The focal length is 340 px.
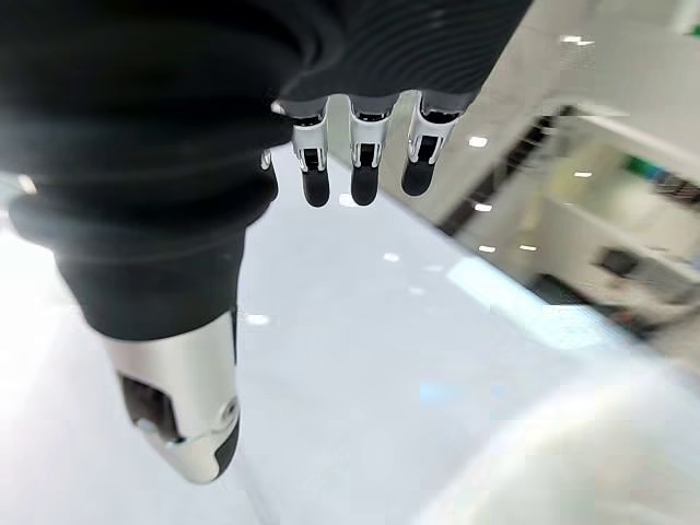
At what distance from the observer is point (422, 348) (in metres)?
0.561

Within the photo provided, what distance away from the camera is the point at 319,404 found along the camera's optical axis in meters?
0.529

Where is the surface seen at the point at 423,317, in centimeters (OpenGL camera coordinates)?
(15.4, -6.8, -58.7)

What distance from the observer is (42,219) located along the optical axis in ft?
0.184

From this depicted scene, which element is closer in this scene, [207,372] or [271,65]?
[271,65]

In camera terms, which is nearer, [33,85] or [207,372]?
[33,85]

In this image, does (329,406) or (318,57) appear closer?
(318,57)

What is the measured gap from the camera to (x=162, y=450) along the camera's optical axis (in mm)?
82

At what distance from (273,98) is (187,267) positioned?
3.5 centimetres

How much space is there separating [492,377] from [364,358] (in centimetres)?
19.5

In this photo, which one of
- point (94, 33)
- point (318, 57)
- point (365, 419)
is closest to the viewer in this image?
point (94, 33)

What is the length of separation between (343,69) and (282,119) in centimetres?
1.8

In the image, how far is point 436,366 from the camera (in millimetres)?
543

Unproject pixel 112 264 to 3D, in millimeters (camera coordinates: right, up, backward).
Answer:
(-39, 2, -61)

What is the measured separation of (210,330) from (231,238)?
0.87 inches

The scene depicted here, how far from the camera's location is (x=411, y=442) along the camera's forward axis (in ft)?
1.602

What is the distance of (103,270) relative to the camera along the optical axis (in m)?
0.062

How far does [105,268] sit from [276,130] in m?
0.039

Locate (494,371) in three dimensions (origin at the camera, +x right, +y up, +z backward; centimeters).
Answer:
(24.7, -14.3, -52.7)

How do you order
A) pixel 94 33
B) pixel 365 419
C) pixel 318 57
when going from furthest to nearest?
pixel 365 419 → pixel 318 57 → pixel 94 33

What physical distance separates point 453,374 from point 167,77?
55.7 cm

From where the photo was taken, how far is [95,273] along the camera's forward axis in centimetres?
6.2

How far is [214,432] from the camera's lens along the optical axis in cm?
8.5
